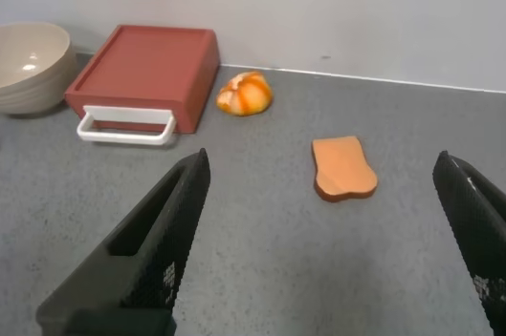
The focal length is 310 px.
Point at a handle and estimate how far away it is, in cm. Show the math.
Location: (152, 115)
Opposite edges: (81, 122), (173, 128)
Span in the image = √((173 - 81)² + (128 - 122)²) = 92 px
Physical span ≈ 15.5 cm
Distance from the camera = focal length × physical span / span in the image = 310 × 15.5 / 92 = 52.2 cm
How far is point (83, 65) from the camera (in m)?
0.655
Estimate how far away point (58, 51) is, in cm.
57.3
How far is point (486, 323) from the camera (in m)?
0.381
